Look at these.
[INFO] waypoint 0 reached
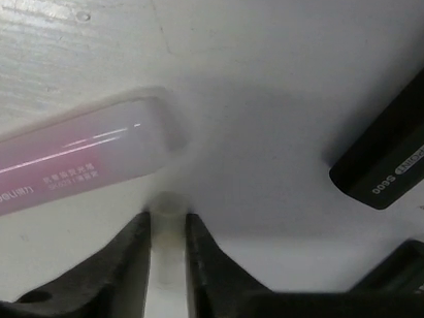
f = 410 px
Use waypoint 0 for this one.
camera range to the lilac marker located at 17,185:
5.0 inches
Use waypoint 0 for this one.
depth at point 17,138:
4.9 inches
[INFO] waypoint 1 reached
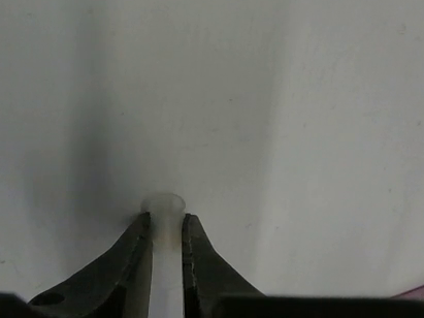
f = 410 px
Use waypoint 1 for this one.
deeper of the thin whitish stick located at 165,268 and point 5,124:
the thin whitish stick located at 165,268
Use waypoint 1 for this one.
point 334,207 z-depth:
7.2 inches
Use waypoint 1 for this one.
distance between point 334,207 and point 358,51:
2.7 inches
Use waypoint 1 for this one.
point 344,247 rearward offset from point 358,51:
2.1 inches
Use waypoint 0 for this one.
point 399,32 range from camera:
4.4 inches
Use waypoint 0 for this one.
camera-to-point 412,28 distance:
4.4 inches
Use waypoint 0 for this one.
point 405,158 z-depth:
4.8 inches
